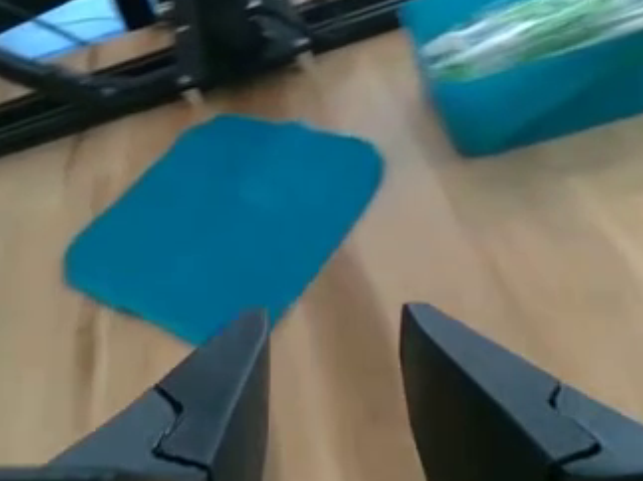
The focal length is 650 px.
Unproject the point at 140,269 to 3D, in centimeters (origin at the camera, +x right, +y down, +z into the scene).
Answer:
(-12.4, 2.0, 43.6)

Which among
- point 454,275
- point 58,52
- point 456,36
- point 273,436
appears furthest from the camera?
point 58,52

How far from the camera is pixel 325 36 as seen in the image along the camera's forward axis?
1.901 ft

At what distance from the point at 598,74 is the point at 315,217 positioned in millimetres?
198

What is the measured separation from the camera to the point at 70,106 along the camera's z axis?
0.584 m

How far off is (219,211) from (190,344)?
11.4cm

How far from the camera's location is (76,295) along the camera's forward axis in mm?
434

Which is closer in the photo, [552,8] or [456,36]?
[552,8]

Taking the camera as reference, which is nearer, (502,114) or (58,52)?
(502,114)

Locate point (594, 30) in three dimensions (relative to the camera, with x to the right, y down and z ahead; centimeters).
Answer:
(16.5, -12.8, 39.6)

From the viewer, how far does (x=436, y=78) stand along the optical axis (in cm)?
41.3

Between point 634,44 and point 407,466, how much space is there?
28.2cm

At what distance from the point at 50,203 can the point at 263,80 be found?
21.3 cm

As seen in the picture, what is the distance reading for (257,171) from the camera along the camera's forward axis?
48.2 cm

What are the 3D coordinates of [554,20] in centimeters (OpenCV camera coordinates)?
(14.8, -14.0, 41.4)

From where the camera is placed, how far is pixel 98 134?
0.576 meters

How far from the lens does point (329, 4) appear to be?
0.609m

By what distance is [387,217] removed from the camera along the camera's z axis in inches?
16.49

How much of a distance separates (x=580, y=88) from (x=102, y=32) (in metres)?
0.558

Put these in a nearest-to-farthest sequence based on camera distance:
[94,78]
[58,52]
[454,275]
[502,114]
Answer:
[454,275]
[502,114]
[94,78]
[58,52]

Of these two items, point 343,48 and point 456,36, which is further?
point 343,48

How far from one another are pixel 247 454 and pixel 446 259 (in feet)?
1.034

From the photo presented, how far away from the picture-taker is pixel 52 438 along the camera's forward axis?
356 millimetres
